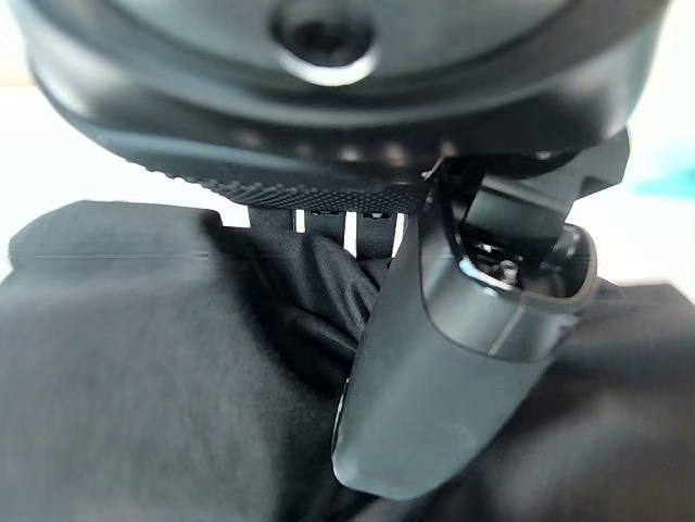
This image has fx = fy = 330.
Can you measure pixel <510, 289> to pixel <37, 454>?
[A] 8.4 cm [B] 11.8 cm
B
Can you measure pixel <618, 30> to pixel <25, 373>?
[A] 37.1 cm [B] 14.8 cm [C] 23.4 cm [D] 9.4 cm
B
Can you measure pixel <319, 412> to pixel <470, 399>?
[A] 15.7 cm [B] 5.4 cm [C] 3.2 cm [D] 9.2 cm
B
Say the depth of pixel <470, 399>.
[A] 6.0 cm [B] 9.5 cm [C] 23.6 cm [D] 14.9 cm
A
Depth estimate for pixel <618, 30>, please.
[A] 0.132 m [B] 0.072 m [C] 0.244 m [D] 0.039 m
D
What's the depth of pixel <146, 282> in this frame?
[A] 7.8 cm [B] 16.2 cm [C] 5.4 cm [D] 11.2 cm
D
